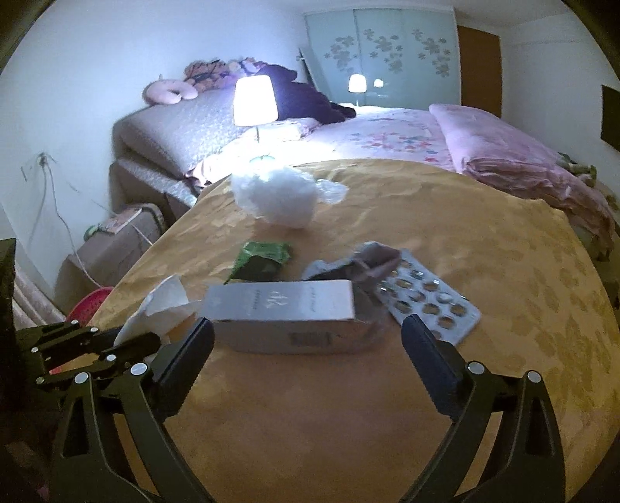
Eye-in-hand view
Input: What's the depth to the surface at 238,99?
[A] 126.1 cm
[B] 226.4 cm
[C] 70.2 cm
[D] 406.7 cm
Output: C
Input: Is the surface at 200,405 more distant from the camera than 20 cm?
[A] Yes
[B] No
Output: B
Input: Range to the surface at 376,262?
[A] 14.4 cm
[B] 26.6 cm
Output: A
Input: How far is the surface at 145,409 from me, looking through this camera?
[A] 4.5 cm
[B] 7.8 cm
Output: A
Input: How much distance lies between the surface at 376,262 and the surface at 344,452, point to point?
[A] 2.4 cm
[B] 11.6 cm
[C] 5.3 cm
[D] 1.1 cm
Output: B
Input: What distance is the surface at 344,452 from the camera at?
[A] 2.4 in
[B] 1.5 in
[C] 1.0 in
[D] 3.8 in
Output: D
